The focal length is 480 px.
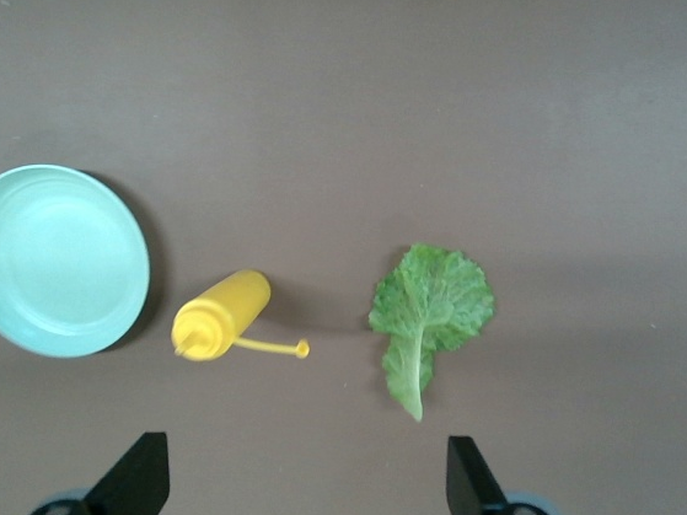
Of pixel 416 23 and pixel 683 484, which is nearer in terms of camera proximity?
pixel 416 23

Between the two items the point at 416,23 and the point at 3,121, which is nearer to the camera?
the point at 416,23

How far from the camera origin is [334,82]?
46.1 centimetres

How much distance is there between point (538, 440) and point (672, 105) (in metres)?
0.36

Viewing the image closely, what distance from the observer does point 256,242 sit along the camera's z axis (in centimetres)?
49.0

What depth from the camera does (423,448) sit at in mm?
517

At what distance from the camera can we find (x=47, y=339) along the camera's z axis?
503 mm

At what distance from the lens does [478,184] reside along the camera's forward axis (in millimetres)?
468

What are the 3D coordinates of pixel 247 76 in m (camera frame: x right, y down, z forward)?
(-0.093, -0.174, 0.464)

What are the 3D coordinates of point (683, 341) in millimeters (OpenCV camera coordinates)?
(350, 86, 481)

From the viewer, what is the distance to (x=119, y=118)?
0.48 m

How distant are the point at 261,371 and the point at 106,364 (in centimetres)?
17.5

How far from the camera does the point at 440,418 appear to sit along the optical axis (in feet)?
1.67

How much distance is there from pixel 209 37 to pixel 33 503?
0.57m

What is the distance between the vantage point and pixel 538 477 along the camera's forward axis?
0.51 meters

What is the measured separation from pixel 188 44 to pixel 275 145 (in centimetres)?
12.6

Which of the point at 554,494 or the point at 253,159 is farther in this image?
the point at 554,494

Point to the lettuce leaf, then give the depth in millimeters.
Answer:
(429, 309), 468 millimeters
